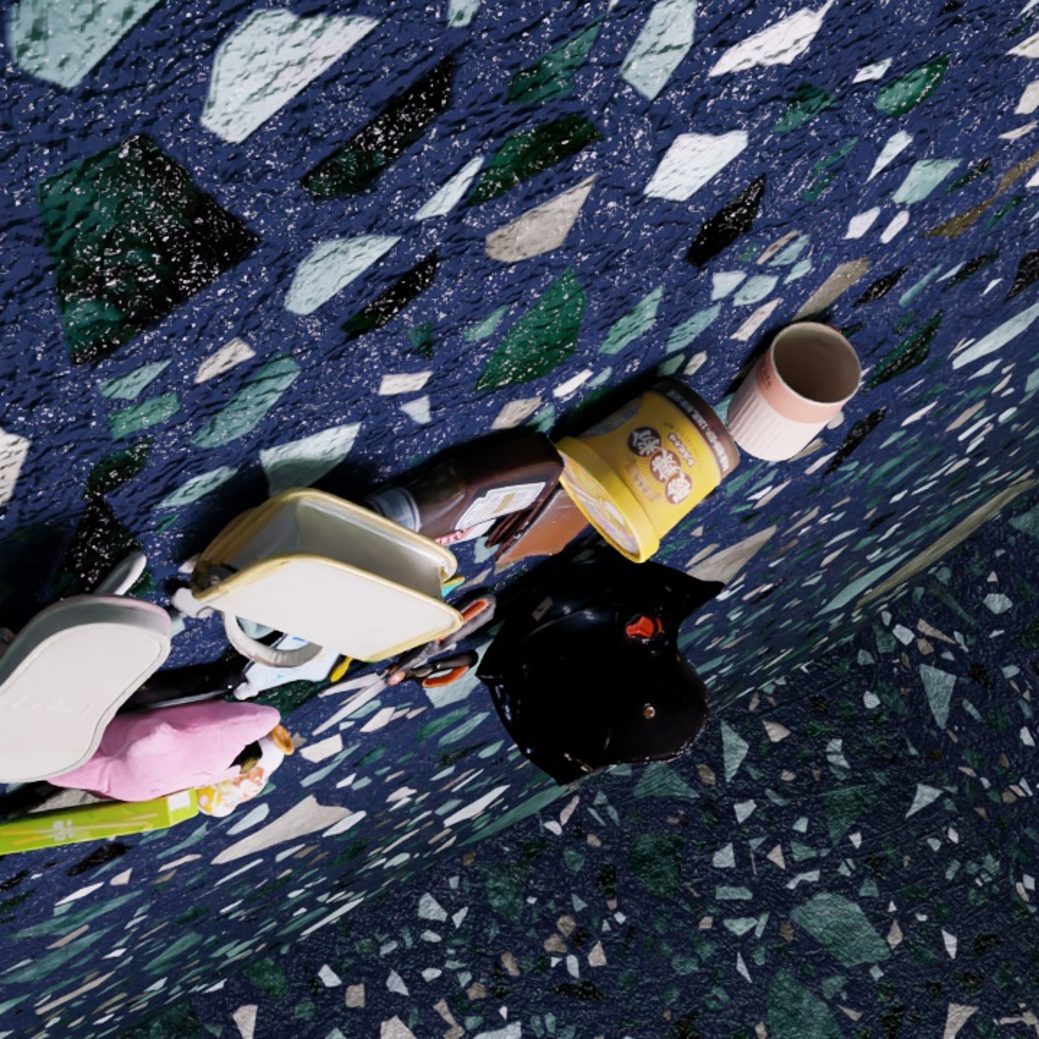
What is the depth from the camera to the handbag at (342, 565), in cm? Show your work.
Edges: (189, 581), (456, 570)
Physical size parallel to the image plane ≈ 18.6 cm
Apparent size = sqrt((456 - 189)^2 + (581 - 570)^2) = 267 px
Focal length ≈ 1320 px
Distance = focal length * physical size / apparent size = 1320 * 18.6 / 267 = 92.0 cm
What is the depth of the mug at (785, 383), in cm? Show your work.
Edges: (838, 331), (747, 453)
Physical size parallel to the image plane ≈ 13.5 cm
Apparent size = sqrt((838 - 747)^2 + (453 - 331)^2) = 152 px
Distance = focal length * physical size / apparent size = 1320 * 13.5 / 152 = 117.2 cm
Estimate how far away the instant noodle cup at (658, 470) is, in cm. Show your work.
Edges: (704, 400), (586, 519)
Physical size parallel to the image plane ≈ 13.6 cm
Apparent size = sqrt((704 - 586)^2 + (519 - 400)^2) = 168 px
Distance = focal length * physical size / apparent size = 1320 * 13.6 / 168 = 106.9 cm
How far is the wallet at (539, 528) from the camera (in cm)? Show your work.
Edges: (495, 567), (570, 497)
Physical size parallel to the image plane ≈ 9.3 cm
Apparent size = sqrt((570 - 495)^2 + (567 - 497)^2) = 103 px
Distance = focal length * physical size / apparent size = 1320 * 9.3 / 103 = 119.2 cm
